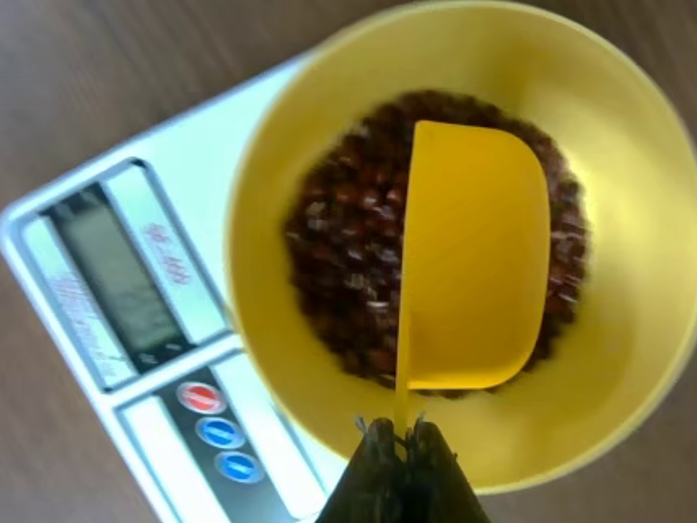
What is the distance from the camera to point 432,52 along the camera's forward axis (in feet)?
0.45

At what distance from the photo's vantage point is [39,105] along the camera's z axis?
0.21 metres

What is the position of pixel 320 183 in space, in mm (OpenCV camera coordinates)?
(-8, -23, 155)

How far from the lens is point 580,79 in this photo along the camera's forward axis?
13.1 cm

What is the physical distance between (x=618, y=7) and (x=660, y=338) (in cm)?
14.5

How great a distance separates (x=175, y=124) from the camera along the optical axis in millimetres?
187

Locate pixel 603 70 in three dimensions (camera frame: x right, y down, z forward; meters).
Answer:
(0.064, -0.048, 0.125)

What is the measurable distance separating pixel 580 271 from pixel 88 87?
190 millimetres

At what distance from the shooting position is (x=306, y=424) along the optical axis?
0.13m

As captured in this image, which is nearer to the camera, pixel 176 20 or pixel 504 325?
pixel 504 325

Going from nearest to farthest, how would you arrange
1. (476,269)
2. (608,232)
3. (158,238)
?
(476,269), (608,232), (158,238)

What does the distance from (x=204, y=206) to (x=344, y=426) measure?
0.304 ft

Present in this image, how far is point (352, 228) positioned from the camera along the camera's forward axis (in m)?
0.16

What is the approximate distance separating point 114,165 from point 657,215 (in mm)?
173

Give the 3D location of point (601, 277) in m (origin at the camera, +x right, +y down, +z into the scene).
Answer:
(0.078, 0.005, 0.156)

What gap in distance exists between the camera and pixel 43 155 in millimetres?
212

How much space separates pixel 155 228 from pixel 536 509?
7.40 inches

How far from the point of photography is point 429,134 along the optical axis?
0.360 feet

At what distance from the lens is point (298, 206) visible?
15.2 centimetres

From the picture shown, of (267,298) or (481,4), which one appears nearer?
(481,4)

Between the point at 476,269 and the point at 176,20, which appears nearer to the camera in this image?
the point at 476,269

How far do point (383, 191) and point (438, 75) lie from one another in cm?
3.7

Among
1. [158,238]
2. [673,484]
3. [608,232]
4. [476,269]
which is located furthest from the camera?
[673,484]
